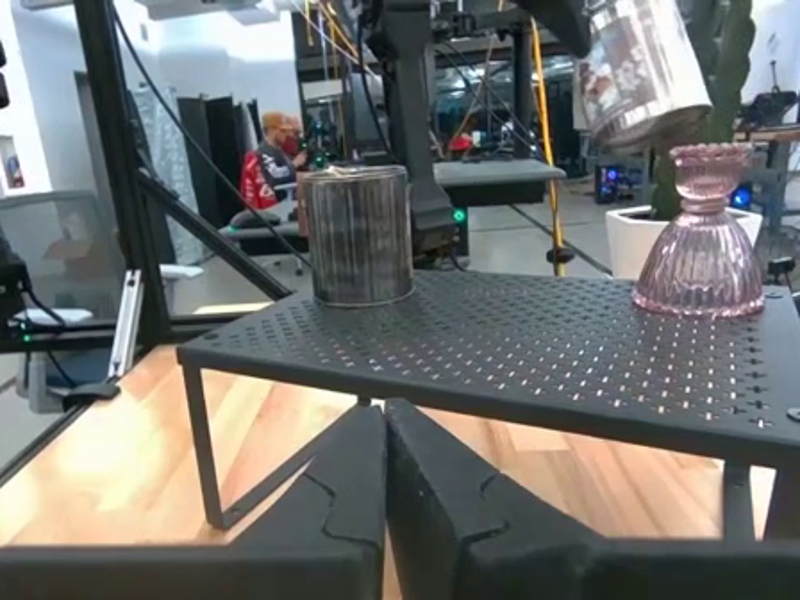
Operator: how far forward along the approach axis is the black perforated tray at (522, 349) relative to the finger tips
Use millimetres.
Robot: Estimated 186 mm.
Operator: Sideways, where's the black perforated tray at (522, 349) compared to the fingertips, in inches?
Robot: 3.6 in to the right, approximately.
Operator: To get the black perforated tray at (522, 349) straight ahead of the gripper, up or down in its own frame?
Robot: Move down.
